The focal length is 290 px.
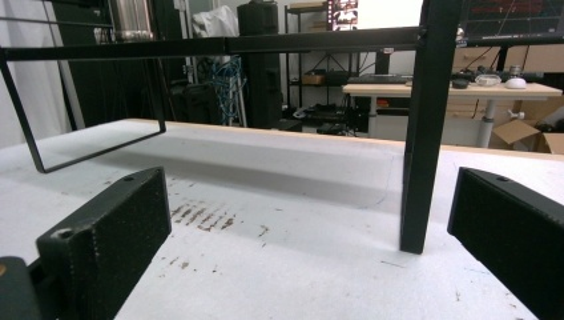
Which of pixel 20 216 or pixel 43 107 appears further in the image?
pixel 43 107

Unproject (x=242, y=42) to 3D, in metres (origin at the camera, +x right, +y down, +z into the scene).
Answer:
(-0.028, -0.083, 0.206)

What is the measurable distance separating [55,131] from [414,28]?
189.9 centimetres

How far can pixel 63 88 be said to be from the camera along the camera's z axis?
163.3 cm

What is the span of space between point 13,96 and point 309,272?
38.8 centimetres

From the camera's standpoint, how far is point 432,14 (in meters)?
0.152

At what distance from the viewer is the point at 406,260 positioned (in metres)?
0.197

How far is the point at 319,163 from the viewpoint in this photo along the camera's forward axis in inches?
14.50

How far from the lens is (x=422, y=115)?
170 millimetres

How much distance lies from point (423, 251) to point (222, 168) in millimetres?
242

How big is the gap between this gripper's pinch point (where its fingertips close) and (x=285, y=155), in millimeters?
289

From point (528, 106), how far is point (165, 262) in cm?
242.4

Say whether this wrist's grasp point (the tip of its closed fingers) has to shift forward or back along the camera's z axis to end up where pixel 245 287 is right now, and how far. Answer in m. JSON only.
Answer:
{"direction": "forward", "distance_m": 0.067}

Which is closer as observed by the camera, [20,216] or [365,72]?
[20,216]

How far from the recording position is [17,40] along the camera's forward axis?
140.9 cm

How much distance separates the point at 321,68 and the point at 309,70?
0.498 ft

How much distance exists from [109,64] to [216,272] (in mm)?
2097

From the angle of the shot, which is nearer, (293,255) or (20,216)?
(293,255)

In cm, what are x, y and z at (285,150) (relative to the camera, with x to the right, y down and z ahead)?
(0.5, -1.3, 42.1)

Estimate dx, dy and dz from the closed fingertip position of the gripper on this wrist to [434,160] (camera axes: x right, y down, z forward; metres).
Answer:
(0.084, -0.006, 0.064)

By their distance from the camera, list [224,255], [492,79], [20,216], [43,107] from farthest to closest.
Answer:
[43,107] > [492,79] > [20,216] > [224,255]

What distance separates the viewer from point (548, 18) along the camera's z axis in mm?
1230

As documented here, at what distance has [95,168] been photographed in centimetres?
37.8

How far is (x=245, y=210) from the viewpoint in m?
0.266

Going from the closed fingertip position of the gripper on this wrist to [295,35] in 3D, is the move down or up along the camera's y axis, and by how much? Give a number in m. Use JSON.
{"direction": "up", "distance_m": 0.088}

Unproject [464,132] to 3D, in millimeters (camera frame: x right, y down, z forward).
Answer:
(1015, -146, 1594)

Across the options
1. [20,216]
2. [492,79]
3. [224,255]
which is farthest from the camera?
[492,79]
